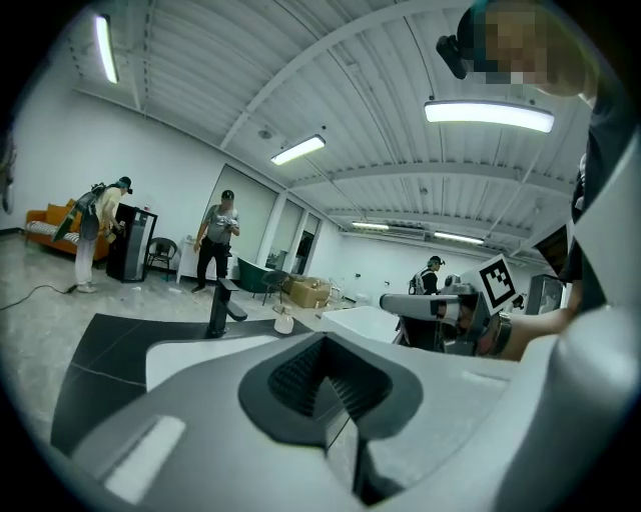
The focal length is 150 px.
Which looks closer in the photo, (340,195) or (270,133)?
(270,133)

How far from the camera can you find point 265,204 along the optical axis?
3721 mm

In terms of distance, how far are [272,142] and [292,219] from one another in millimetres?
2360

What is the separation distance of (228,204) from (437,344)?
2.523 meters

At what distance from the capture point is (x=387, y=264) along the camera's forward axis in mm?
4516

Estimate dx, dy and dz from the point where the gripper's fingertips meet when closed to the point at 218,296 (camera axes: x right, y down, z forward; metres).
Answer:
(-0.323, 0.066, 0.295)

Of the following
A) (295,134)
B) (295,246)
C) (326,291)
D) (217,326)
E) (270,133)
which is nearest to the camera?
(217,326)

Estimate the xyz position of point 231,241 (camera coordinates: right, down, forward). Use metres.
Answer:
(-2.117, -0.388, 3.260)

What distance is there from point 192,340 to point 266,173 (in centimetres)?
375.8

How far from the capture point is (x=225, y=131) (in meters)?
2.038

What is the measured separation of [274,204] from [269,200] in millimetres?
175

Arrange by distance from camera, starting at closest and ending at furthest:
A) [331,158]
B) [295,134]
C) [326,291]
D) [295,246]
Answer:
[295,134]
[331,158]
[326,291]
[295,246]

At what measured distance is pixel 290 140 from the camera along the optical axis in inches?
84.63

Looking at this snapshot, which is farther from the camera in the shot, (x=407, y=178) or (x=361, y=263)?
(x=361, y=263)

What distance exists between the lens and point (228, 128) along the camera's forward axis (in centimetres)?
196.0

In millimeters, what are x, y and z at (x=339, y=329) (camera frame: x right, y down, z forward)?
(168, 688, 1360)

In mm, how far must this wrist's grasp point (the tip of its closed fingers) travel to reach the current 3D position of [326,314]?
1582

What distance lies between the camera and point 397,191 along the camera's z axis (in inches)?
108.83

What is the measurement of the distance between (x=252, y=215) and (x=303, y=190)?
1.555 m

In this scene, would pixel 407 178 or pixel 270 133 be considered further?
pixel 407 178

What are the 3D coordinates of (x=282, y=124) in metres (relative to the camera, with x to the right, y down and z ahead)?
(-0.580, -2.018, 1.804)

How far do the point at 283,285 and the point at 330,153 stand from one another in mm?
3238

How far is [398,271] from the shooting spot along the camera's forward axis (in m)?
4.308

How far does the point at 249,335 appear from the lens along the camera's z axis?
50.3 cm

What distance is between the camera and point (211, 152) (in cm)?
236.7

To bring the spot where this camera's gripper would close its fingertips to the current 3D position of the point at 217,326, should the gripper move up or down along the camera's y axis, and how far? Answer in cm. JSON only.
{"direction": "down", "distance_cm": 17.0}

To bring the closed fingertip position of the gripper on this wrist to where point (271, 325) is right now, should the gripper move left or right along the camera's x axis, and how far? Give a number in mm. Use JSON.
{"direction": "left", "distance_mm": 235}
